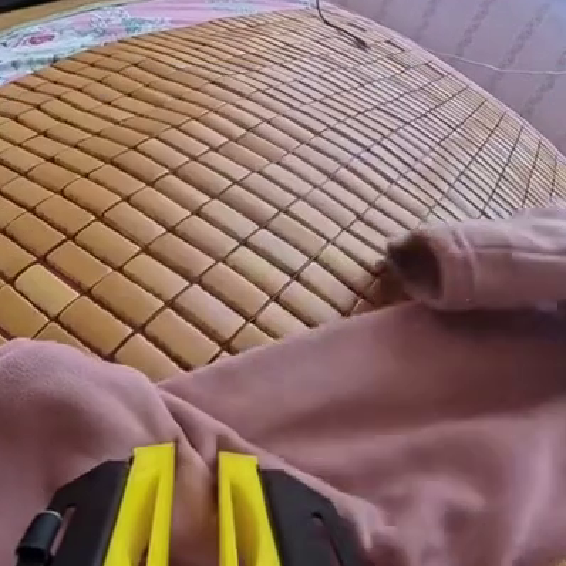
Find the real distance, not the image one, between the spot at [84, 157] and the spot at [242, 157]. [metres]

Approximately 0.154 m

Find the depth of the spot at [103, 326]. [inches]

Approximately 10.0 in

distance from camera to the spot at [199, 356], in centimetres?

Approximately 26.1 cm

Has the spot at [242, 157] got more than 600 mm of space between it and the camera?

No

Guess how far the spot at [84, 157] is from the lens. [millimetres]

Approximately 367 mm

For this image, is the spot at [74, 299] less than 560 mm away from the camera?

Yes

